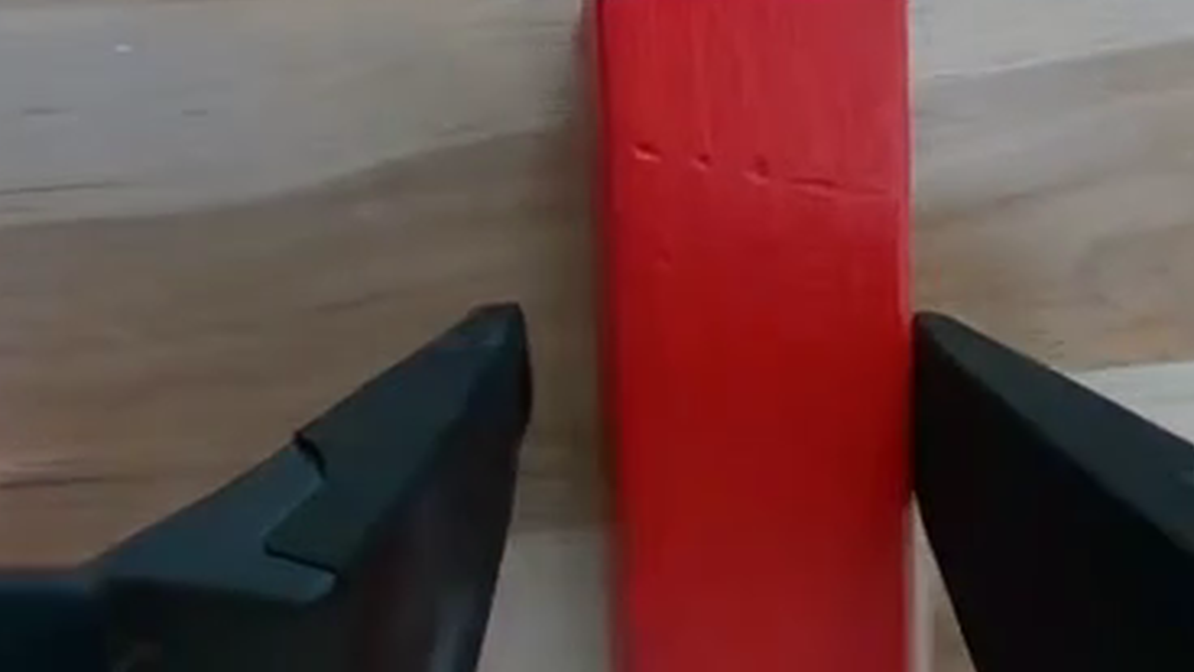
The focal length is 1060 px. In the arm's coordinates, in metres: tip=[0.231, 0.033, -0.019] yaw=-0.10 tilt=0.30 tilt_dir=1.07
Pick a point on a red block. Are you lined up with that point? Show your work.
Red block: at (757, 118)
Where the gripper would land: (727, 365)
Offset right in the picture ≈ 0.000 m
Offset up in the picture ≈ 0.026 m
Picture right, in the arm's axes = (cos(yaw), sin(yaw)) = (cos(-0.10), sin(-0.10)) = (0.995, -0.100)
Picture up, in the arm's axes = (-sin(yaw), cos(yaw)) = (0.100, 0.995)
Move = offset right · picture right + offset up · picture up = 0.000 · (0.995, -0.100) + 0.026 · (0.100, 0.995) = (0.003, 0.026) m
Target = tip + move = (0.231, 0.033) + (0.003, 0.026) = (0.234, 0.059) m
Distance to move = √(0.003² + 0.026²) = 0.026 m
Lined up (within 0.02 m)? 0.026 ≥ 0.02, so no
